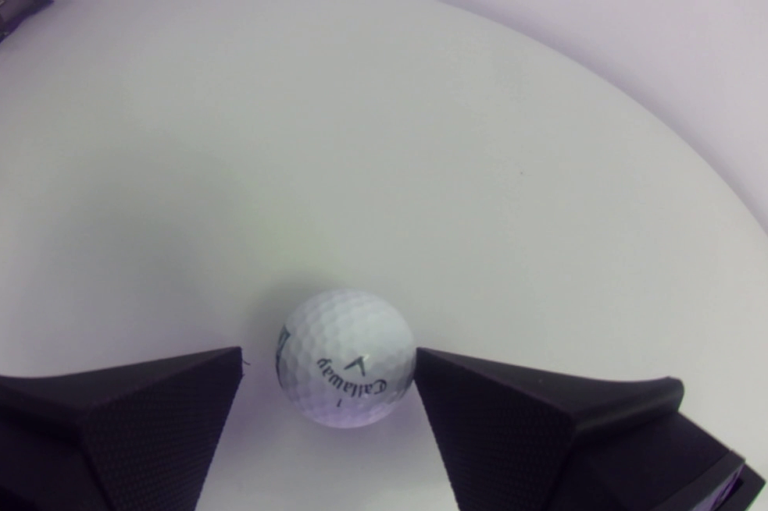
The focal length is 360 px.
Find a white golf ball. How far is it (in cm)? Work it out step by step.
Pixel: (348, 342)
Endpoints: (276, 358), (414, 358)
Size in pixels = 414 - 276 = 138 px
Physical size ≈ 4.3 cm
Distance = focal length × physical size / size in pixels = 360 × 4.3 / 138 = 11.2 cm
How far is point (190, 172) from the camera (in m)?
0.17
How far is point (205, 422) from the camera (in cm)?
8.1
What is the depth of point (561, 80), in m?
0.20
